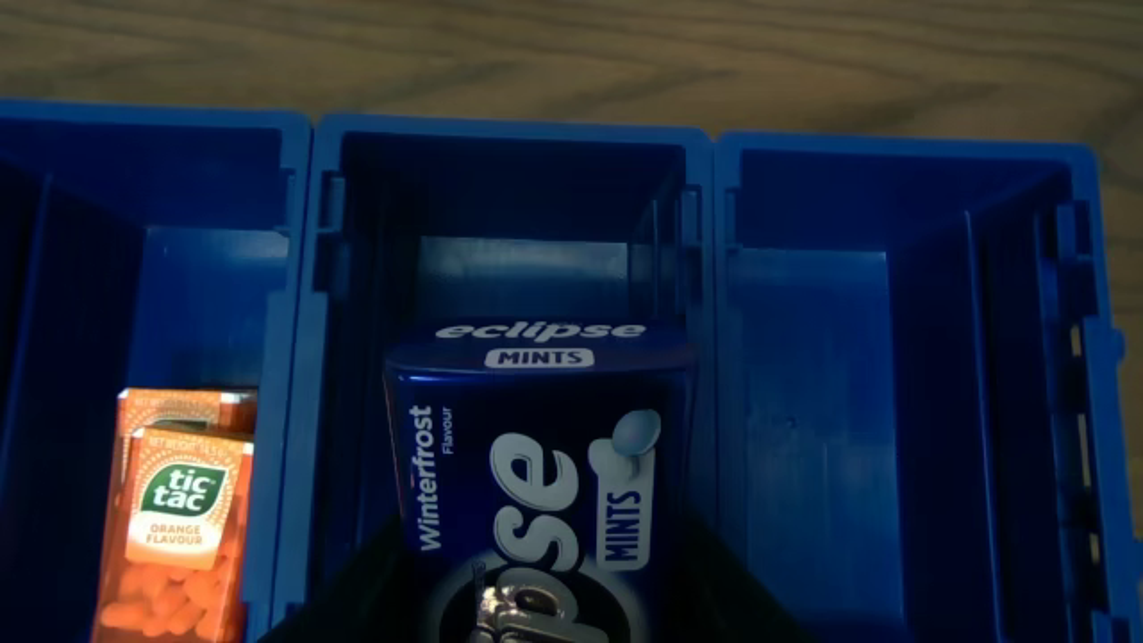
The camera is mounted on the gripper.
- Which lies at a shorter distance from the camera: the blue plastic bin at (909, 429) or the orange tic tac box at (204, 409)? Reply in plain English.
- It looks like the orange tic tac box is nearer.
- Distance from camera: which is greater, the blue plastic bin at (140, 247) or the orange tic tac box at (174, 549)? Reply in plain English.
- My answer is the blue plastic bin.
